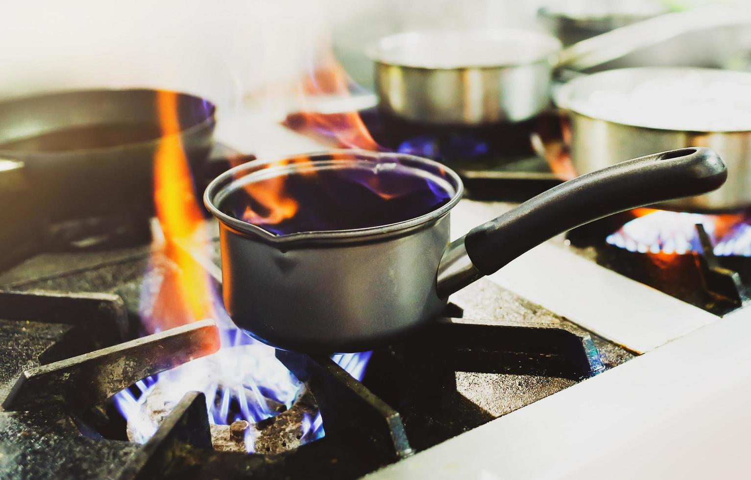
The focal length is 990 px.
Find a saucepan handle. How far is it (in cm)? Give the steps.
Position in the image: (577, 210)
Endpoints: (440, 267), (715, 154)
Size in pixels = sqrt((715 - 440)**2 + (267 - 154)**2) = 297 px
Physical size ~ 17.0 cm
Depth = focal length * physical size / size in pixels = 990 * 17.0 / 297 = 56.7 cm
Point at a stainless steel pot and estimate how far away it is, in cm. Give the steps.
Position in the image: (410, 249)
Endpoints: (226, 291), (725, 174)
Size in pixels = sqrt((725 - 226)**2 + (291 - 174)**2) = 513 px
Physical size ~ 29.8 cm
Depth = focal length * physical size / size in pixels = 990 * 29.8 / 513 = 57.5 cm
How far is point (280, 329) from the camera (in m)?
0.586
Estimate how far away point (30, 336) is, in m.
0.664
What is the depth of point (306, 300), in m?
0.573
